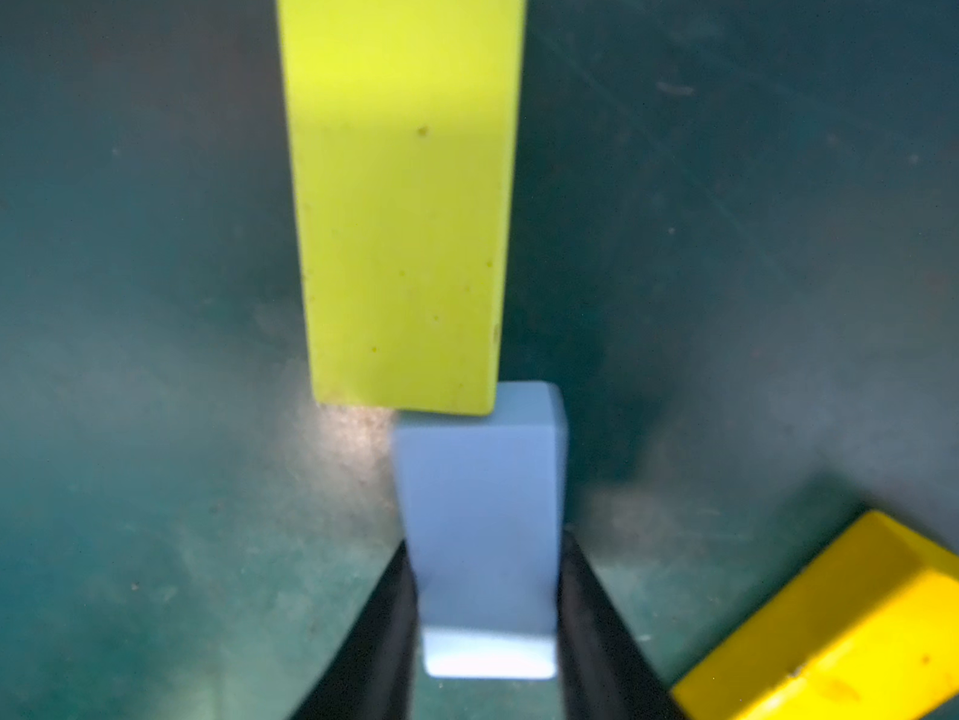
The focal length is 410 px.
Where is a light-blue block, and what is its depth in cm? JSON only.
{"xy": [476, 469], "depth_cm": 6.9}
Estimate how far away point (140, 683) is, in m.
0.118
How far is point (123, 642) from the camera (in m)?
0.112
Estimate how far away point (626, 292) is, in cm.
7.4
